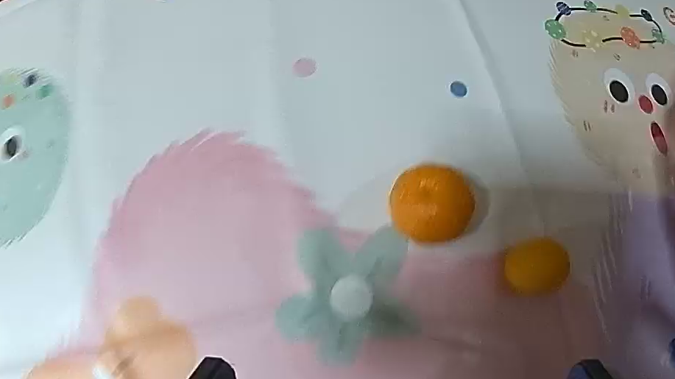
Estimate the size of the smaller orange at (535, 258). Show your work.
Physical size ~ 3.0 cm
Opposite edges: (533, 238), (539, 295)
Size in the image = sqrt((539 - 533)**2 + (295 - 238)**2) = 57 px
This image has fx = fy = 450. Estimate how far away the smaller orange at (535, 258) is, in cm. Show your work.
Depth = focal length * physical size / size in the image = 450 * 3.0 / 57 = 23.7 cm
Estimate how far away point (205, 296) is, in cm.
21.1
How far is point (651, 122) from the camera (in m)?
0.290
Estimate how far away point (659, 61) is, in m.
0.304
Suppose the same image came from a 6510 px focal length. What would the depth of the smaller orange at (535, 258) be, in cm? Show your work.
Depth = focal length * physical size / size in the image = 6510 * 3.0 / 57 = 342.6 cm
